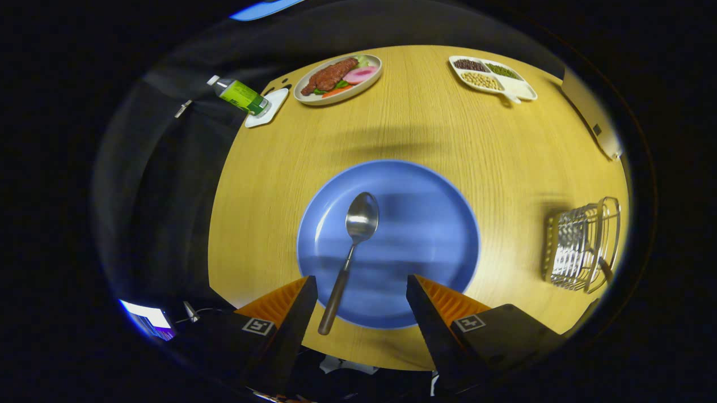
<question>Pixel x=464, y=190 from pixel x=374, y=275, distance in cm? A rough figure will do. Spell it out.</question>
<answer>sixteen centimetres</answer>
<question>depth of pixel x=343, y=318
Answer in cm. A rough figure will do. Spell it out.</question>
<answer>seventeen centimetres</answer>
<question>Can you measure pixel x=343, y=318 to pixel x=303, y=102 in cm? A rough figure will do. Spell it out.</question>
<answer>forty-four centimetres</answer>
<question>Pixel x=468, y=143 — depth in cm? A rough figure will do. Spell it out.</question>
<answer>twenty-one centimetres</answer>
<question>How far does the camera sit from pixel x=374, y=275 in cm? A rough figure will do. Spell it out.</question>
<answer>twenty centimetres</answer>
